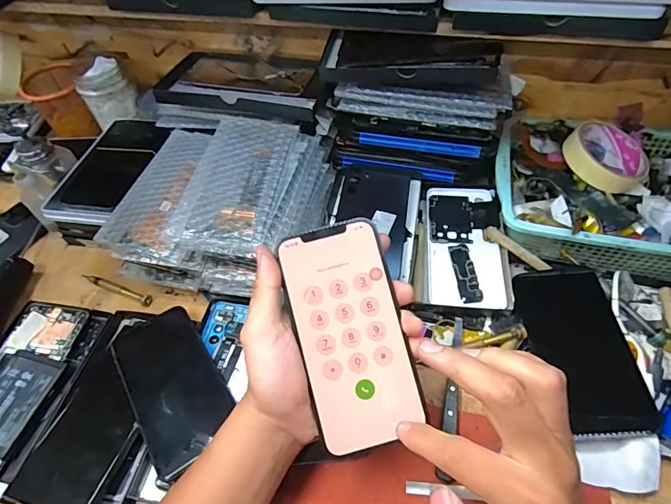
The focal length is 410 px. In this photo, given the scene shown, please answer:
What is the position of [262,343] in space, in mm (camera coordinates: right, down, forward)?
(-49, 61, 273)

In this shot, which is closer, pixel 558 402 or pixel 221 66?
pixel 558 402

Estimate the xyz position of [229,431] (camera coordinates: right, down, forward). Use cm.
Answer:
(-7.3, 12.3, 28.2)

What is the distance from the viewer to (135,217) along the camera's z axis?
0.405m

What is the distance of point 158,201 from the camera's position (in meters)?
0.422

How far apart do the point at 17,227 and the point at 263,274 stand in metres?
0.441

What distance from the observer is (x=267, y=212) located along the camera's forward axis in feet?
1.255

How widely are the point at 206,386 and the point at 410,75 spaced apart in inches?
13.91

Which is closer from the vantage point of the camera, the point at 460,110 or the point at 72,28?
the point at 460,110

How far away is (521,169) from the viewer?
1.588 ft

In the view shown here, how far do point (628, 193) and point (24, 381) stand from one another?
643mm

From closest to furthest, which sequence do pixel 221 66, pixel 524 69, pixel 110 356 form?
pixel 110 356 < pixel 524 69 < pixel 221 66

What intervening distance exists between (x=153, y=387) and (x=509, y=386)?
30.3cm

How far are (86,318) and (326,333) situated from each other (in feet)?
0.946

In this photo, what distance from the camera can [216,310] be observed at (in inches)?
17.05

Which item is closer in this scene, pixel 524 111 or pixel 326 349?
pixel 326 349

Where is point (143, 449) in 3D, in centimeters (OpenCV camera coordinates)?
(-16.6, 17.0, 35.3)

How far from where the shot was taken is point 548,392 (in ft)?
0.740

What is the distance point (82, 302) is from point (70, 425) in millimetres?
147

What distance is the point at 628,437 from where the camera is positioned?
32.6 centimetres

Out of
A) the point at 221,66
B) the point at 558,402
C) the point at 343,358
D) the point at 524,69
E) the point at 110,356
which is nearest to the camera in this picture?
the point at 558,402

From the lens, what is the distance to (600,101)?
0.470 meters

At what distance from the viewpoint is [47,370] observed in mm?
392
